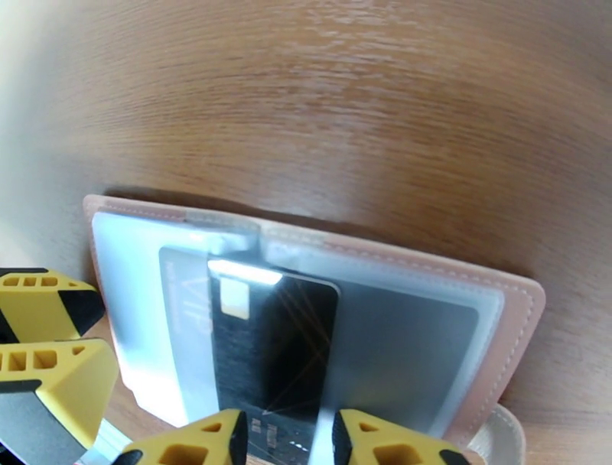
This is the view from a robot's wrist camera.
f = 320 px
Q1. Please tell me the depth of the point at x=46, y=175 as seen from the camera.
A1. It's about 127 millimeters away.

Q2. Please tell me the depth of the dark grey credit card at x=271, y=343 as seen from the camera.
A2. It's about 88 millimeters away.

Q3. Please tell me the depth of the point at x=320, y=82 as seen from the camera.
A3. It's about 68 millimeters away.

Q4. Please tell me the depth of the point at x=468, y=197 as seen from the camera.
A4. It's about 64 millimeters away.

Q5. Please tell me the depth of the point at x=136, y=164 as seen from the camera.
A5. It's about 97 millimeters away.

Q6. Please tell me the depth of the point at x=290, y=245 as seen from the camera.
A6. It's about 79 millimeters away.

